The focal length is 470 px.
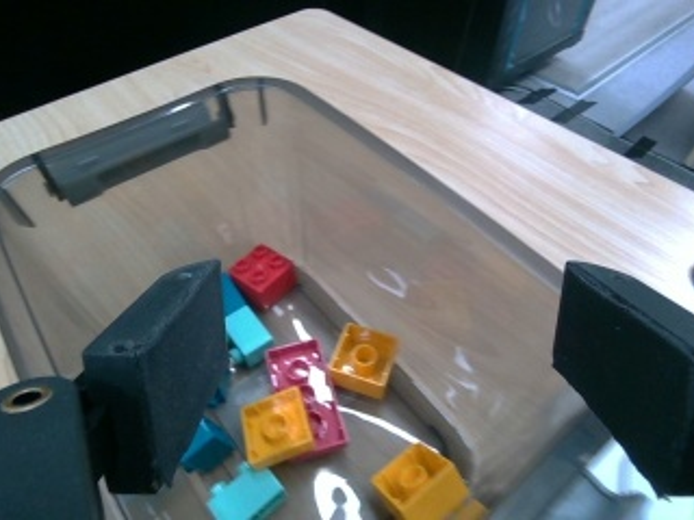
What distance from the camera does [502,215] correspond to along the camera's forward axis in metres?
0.371

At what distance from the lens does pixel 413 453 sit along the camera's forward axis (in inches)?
9.19

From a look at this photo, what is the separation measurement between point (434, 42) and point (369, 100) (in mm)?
1048

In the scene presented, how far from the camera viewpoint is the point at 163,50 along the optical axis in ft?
3.677

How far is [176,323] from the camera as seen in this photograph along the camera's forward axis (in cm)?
7.5

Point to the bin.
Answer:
[113,163]

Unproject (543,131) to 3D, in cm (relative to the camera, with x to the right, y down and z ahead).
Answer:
(18.6, -12.2, 44.4)

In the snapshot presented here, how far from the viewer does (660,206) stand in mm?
379

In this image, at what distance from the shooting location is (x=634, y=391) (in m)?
0.075

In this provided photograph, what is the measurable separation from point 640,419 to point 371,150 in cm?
17.0

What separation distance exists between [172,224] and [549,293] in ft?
0.679

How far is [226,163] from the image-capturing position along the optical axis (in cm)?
27.4

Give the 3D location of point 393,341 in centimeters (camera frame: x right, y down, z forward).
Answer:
(2.6, 4.6, 26.7)

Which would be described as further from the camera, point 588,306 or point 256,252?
point 256,252

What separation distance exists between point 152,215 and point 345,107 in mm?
263

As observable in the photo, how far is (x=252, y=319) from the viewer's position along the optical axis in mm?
285

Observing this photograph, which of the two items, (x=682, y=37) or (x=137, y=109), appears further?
(x=682, y=37)

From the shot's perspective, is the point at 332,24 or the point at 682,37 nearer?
the point at 332,24
